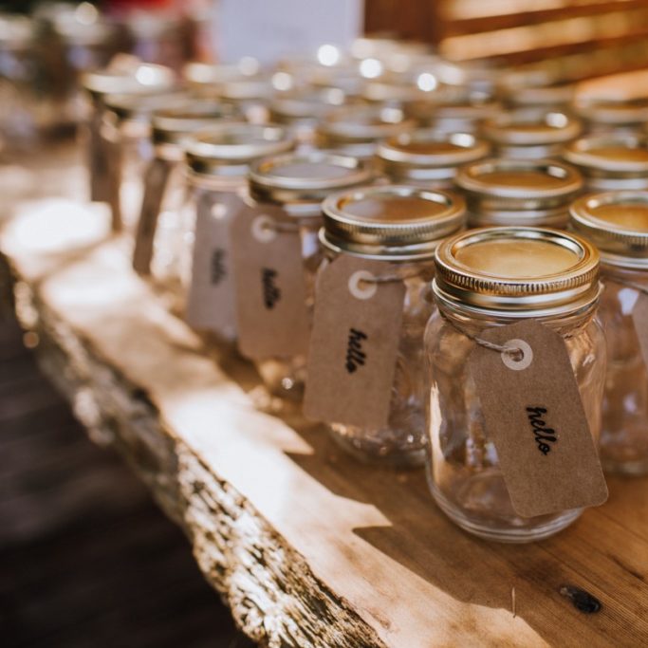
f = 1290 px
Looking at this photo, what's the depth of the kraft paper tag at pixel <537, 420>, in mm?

About 537 millimeters.

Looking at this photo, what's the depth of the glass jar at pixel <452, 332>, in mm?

About 562 millimeters.

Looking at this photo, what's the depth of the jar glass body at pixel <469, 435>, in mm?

About 573 millimeters.

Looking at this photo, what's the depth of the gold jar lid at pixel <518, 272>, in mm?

About 545 millimeters.

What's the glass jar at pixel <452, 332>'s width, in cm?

About 8 centimeters, judging by the image.

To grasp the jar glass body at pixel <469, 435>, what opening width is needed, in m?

0.08 meters

